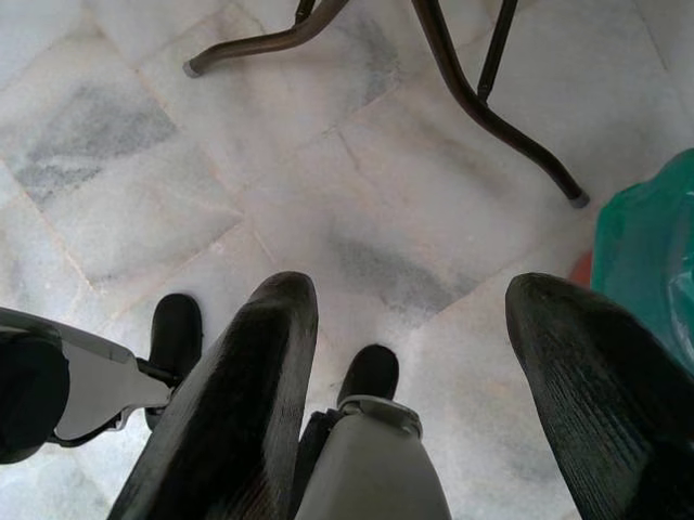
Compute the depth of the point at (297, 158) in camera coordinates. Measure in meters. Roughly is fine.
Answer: about 0.67m
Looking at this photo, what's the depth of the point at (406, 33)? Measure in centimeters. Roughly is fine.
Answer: about 69cm
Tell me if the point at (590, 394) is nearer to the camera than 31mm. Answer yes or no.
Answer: no
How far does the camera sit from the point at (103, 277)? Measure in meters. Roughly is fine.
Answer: about 0.66m
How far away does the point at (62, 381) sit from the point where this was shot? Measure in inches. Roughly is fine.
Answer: about 13in
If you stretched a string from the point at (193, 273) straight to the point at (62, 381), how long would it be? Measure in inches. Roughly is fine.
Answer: about 13in
